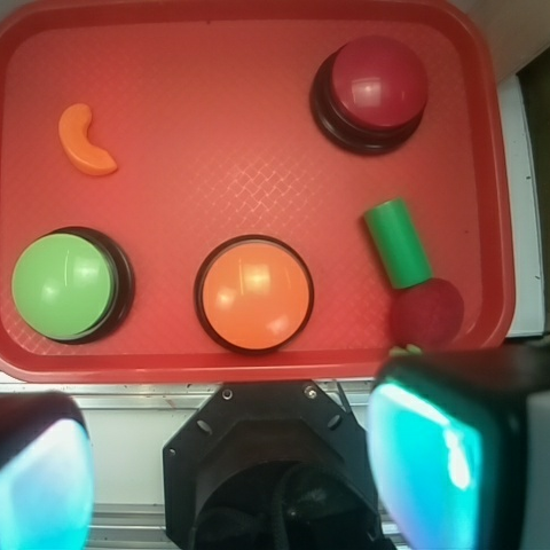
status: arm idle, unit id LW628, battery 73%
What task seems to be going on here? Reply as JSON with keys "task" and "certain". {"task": "tabletop manipulation, possibly pressing buttons or picking up small objects", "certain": false}
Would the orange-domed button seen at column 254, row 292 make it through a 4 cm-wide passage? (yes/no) no
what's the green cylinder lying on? the red tray
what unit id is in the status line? The unit id is LW628.
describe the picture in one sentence A gripper's view looks down on a red tray holding three domed push buttons in red, green and orange, plus an orange curved piece, a green cylinder and a round dark red object.
